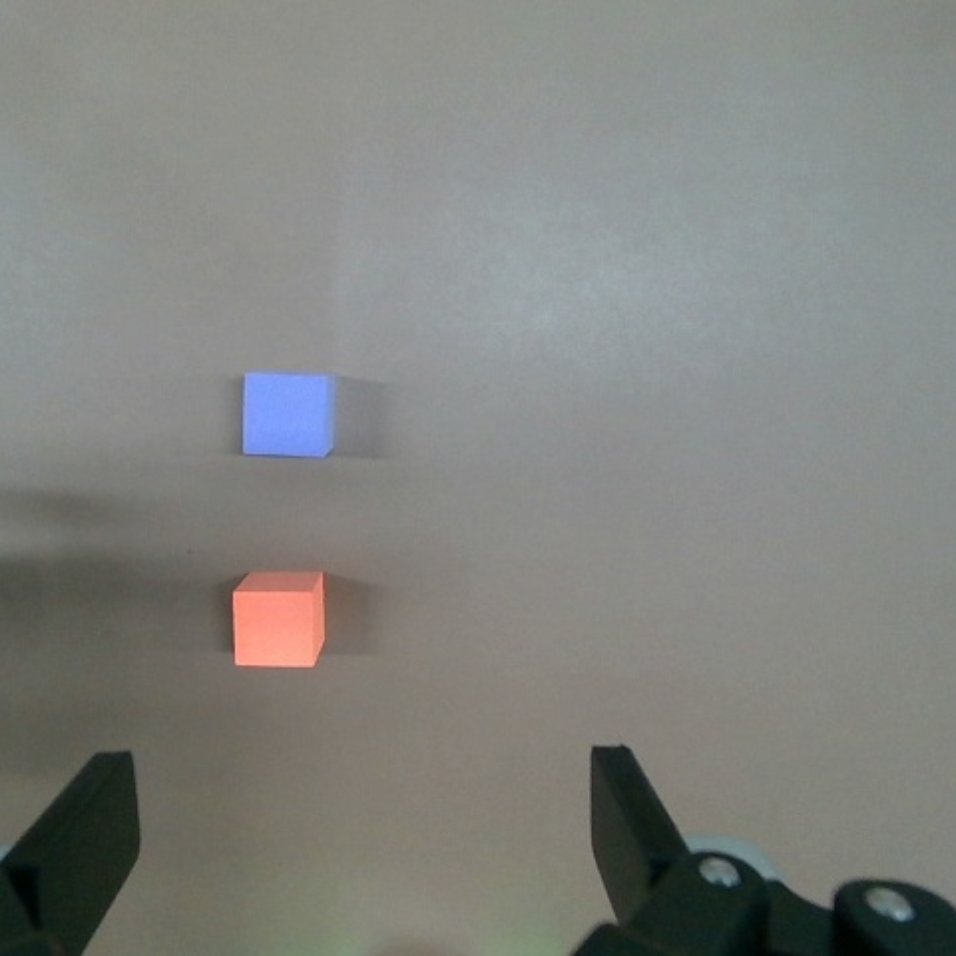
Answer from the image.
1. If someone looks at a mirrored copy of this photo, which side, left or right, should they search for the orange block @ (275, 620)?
Right.
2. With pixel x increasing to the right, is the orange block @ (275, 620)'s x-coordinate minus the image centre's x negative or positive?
Negative.
